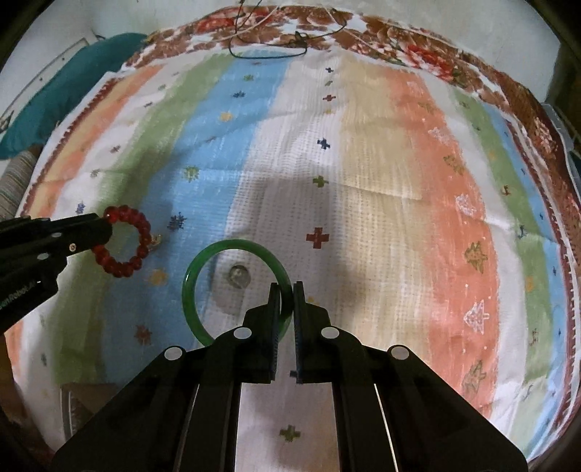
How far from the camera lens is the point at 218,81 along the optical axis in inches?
12.62

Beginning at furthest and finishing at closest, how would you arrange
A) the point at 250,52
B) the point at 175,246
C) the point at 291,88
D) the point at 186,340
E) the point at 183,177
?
1. the point at 250,52
2. the point at 291,88
3. the point at 183,177
4. the point at 175,246
5. the point at 186,340

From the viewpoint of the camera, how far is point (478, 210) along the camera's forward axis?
21.3 centimetres

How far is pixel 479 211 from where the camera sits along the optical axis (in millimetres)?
213

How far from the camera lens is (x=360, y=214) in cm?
20.3

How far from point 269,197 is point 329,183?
0.061 metres

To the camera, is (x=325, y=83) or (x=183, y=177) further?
(x=325, y=83)

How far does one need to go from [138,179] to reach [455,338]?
40.1cm

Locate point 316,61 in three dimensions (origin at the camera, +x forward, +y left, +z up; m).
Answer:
(0.346, -0.054, 0.354)

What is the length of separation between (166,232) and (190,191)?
0.167 ft

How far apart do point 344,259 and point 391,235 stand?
0.054 m

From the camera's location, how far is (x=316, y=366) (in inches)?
2.65

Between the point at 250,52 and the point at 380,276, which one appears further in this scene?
the point at 250,52

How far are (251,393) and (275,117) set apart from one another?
0.991 feet

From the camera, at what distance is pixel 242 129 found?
0.253m

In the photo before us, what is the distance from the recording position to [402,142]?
0.826ft

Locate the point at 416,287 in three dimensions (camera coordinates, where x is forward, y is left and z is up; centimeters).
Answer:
(17.6, -11.5, -4.5)

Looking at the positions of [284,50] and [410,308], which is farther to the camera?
[284,50]

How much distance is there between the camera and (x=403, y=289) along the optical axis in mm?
175

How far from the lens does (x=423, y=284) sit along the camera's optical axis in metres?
0.177

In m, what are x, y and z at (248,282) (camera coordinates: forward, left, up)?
(0.180, 0.034, -0.037)

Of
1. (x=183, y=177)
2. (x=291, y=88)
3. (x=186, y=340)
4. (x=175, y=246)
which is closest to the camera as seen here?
(x=186, y=340)

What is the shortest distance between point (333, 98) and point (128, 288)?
0.360 metres
